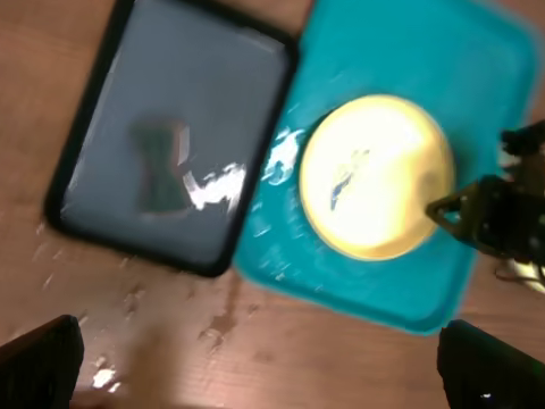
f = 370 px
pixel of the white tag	Not in this picture.
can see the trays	Yes.
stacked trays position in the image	No stacked trays in this image.
